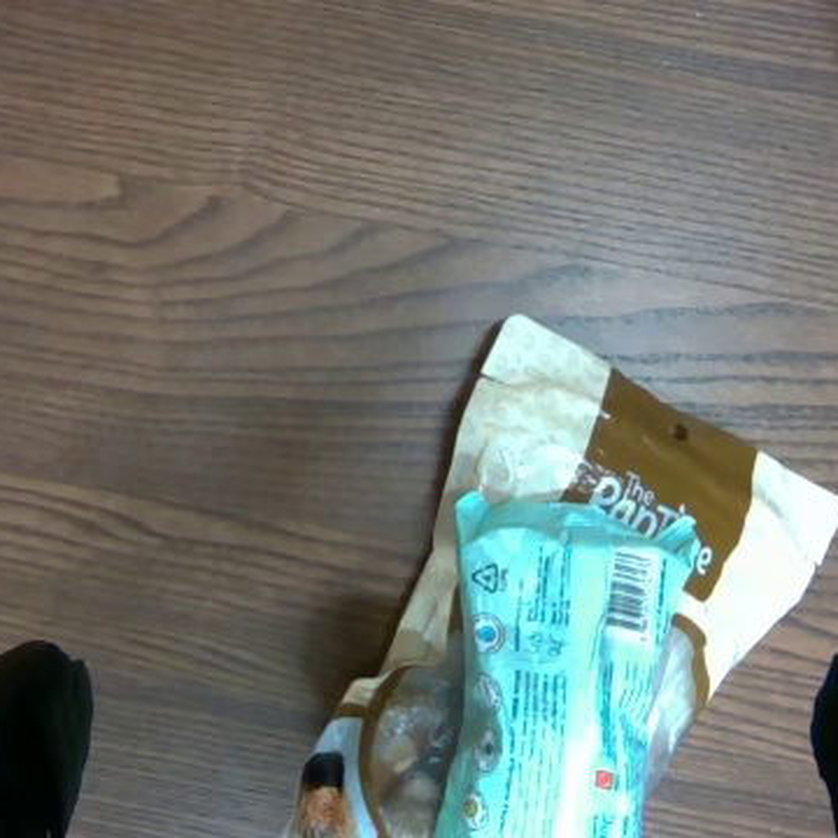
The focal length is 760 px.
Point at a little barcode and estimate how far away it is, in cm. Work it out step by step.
Location: (634, 562)
Endpoints: (626, 630), (636, 551)
Apparent span = sqrt((636 - 626)**2 + (630 - 551)**2) = 80 px
Real span ~ 2.5 cm
Depth = focal length * real span / apparent span = 760 * 2.5 / 80 = 23.8 cm
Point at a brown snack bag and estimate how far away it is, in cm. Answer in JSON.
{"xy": [566, 438], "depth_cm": 26.2}
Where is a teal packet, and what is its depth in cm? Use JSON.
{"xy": [571, 583], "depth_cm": 24.3}
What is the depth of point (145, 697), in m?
0.298
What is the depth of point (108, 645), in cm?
29.8
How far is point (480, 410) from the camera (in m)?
0.265
